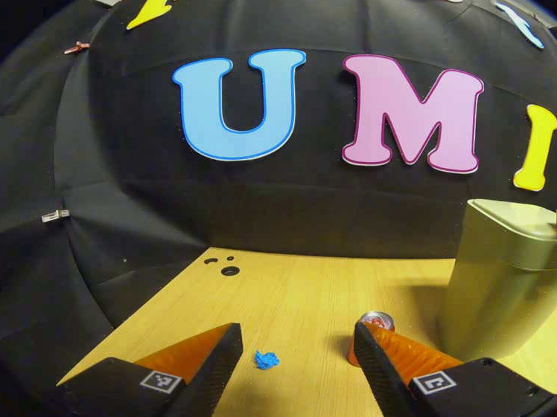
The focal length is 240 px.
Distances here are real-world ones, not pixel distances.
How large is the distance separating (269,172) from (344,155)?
18.4 cm

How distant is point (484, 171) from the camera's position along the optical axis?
42.1 cm

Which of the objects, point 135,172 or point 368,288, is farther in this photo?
point 135,172

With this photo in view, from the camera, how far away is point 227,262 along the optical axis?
27.04 inches

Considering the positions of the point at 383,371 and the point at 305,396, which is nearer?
the point at 383,371

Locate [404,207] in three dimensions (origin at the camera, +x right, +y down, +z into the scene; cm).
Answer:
(31.8, -0.6, 54.3)

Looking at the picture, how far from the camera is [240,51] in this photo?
1.470ft

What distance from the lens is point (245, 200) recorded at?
2.067ft

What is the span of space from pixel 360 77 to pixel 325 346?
0.62 meters

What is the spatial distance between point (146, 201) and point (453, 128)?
88.3cm

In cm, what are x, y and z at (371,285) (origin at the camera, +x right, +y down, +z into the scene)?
(23.3, 22.0, 53.5)

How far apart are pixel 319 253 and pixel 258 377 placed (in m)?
0.44

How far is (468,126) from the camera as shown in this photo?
1.312ft

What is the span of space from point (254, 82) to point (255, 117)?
0.10 meters

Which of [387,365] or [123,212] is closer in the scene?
[387,365]

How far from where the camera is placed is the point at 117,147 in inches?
23.85

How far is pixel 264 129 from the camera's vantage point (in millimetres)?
525

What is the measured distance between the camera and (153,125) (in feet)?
1.85

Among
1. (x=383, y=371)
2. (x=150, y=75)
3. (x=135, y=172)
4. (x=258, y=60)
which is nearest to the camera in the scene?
(x=383, y=371)

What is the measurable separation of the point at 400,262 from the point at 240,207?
50.6cm

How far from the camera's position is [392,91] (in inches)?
16.69

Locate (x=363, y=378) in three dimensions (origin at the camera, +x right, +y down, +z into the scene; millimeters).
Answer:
(132, 309, 269)

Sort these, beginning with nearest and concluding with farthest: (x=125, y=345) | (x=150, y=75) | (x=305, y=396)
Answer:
(x=305, y=396)
(x=125, y=345)
(x=150, y=75)
